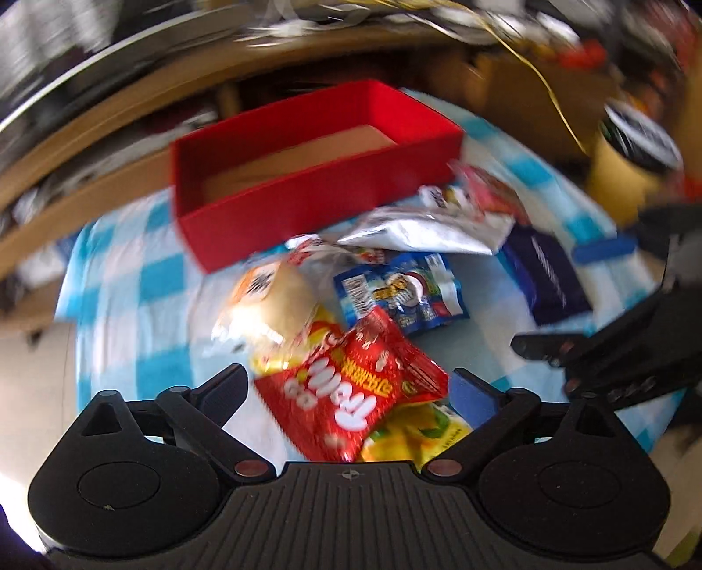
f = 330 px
Tell me how far into the scene the wrapped bun located at (272, 298) sits, measured from the camera. [mm]

210 mm.

Work out how far the silver pouch located at (417, 228) is from the camera's viewpoint. [mm]

238 mm.

Does the blue packet located at (399, 294) or the red packet located at (356, 390) sit farther from the camera?

The blue packet.

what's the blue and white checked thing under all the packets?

it's a cloth covering the table.

Tell me the distance between the camera and the yellow packet located at (408, 434). [mm]

191 mm.

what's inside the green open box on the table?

the box is red, and looks empty

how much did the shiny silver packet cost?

can't tell from the photo

